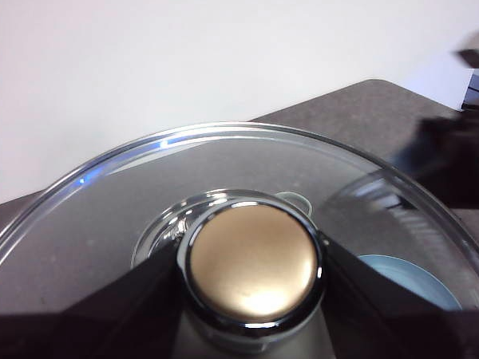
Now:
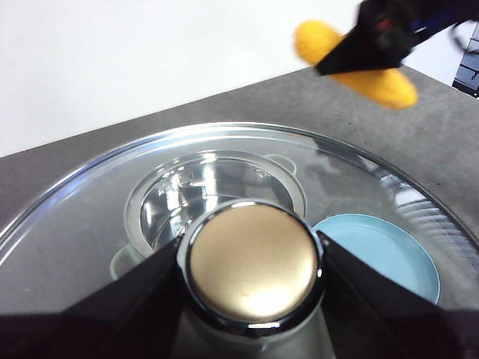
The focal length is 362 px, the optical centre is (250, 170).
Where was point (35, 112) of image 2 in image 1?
[41, 156]
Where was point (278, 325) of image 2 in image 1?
moved
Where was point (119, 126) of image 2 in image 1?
hidden
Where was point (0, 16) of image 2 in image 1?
[5, 63]
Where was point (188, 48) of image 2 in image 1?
[194, 85]
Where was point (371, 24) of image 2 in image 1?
moved
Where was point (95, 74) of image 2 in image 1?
[101, 116]
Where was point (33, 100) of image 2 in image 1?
[39, 144]
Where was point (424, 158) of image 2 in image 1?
hidden
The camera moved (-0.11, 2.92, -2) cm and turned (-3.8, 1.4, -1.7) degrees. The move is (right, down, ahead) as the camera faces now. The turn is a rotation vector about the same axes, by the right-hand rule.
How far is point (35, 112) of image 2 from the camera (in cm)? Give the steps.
Same point in image 1: (41, 156)
Lens distortion: small
Without the rotation = (41, 156) rotated by (3.8, -1.4, 1.7) degrees = (29, 125)
Shift in y = 125 − 112 = 13 px
Pixels from centre = 125 − 170 = -45 px
Depth = (focal length × move down − pixels from centre × move ahead) ÷ shift = (362 × 2.92 − (-45) × (-2)) ÷ 13 = (1057.04 − 90) ÷ 13 = 967.04 ÷ 13 = 74.4 cm
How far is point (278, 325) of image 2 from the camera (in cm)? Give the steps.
Same point in image 1: it moved, so can't triangulate
Depth ≈ 8.8 cm
